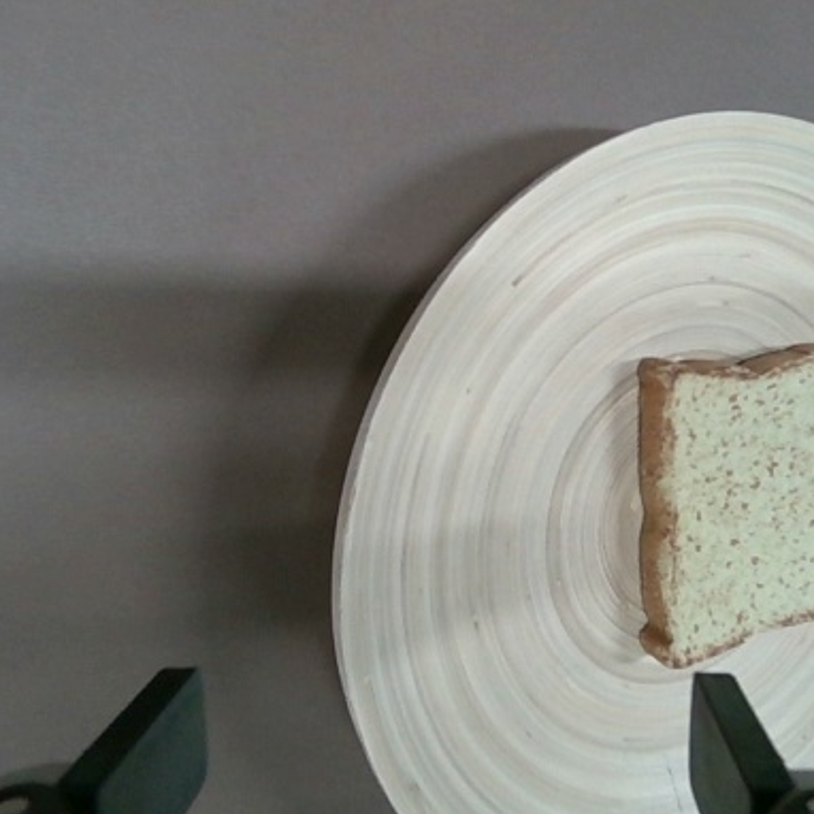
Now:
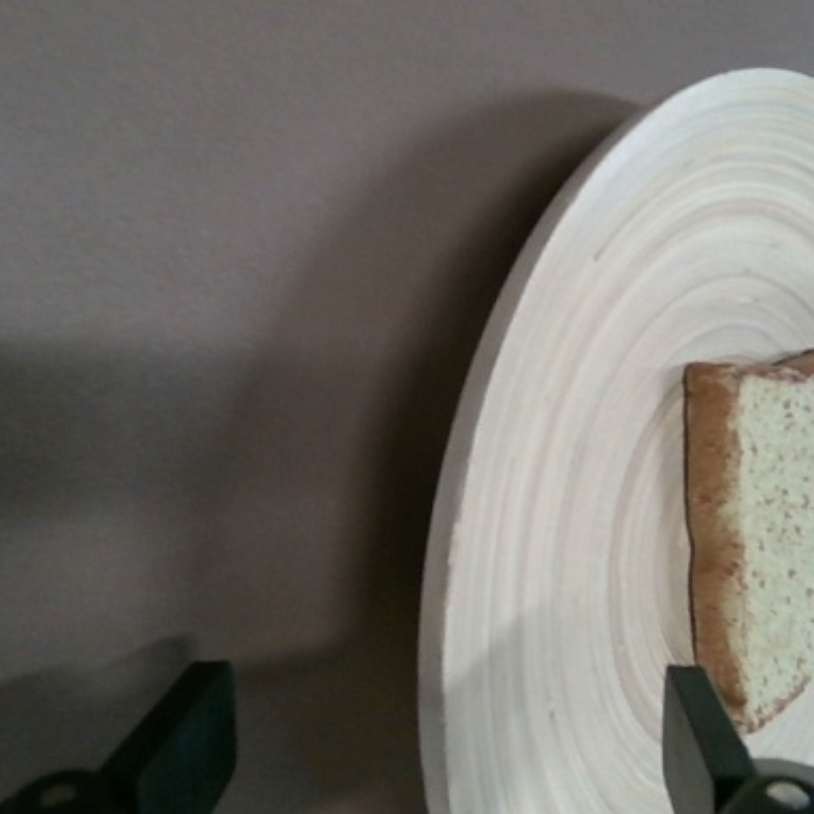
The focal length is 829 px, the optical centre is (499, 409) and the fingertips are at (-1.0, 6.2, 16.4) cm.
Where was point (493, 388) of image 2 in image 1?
[391, 388]
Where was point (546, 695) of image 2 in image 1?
[470, 609]
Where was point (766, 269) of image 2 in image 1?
[736, 276]
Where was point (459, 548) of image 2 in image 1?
[362, 501]
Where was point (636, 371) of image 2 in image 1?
[579, 366]
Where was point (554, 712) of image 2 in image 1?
[479, 623]
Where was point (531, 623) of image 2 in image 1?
[455, 556]
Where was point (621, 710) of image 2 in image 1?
[555, 631]
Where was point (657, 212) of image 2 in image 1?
[589, 240]
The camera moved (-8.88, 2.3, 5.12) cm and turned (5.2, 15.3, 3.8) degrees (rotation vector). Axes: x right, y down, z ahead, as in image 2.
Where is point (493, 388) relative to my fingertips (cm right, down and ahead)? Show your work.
In image 1: (391, 388)
Lens distortion: small
With the camera's turn undone = (391, 388) rotated by (-5.2, -15.3, -3.8) degrees = (153, 481)
Parallax in x = 153 − 493 = -340 px
Pixels from centre = 153 − 499 = -346 px
Depth = (focal length × move right − pixels from centre × move ahead) ÷ parallax = (829 × (-8.88) − (-346) × 5.12) ÷ (-340) = (-7361.52 − (-1771.52)) ÷ (-340) = -5590 ÷ (-340) = 16.4 cm
Right of the camera = (x − centre x) × depth ÷ focal length = (493 − 499) × 16.4 ÷ 829 = -0.1 cm
Down from the camera = (y − centre y) × depth ÷ focal length = (388 − 409) × 16.4 ÷ 829 = -0.4 cm
From the fingertips = (right, down, depth) − fingertips = (-0.1, -0.4, 16.4) − (-1.0, 6.2, 16.4) = (0.9, -6.6, 0.0) cm
If I closed now, would that point be between the fingertips? no
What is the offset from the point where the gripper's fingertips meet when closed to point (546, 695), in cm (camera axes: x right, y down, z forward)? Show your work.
In image 1: (470, 609)
Lens distortion: small
With the camera's turn undone = (470, 609) rotated by (-5.2, -15.3, -3.8) degrees = (254, 711)
Parallax in x = 254 − 546 = -292 px
Pixels from centre = 254 − 499 = -245 px
Depth = (focal length × move right − pixels from centre × move ahead) ÷ parallax = (829 × (-8.88) − (-245) × 5.12) ÷ (-292) = (-7361.52 − (-1254.4)) ÷ (-292) = -6107.12 ÷ (-292) = 20.9 cm
Right of the camera = (x − centre x) × depth ÷ focal length = (546 − 499) × 20.9 ÷ 829 = 1.2 cm
Down from the camera = (y − centre y) × depth ÷ focal length = (695 − 409) × 20.9 ÷ 829 = 7.2 cm
From the fingertips = (right, down, depth) − fingertips = (1.2, 7.2, 20.9) − (-1.0, 6.2, 16.4) = (2.2, 1.0, 4.5) cm
If I closed now, would that point be between the fingertips? no
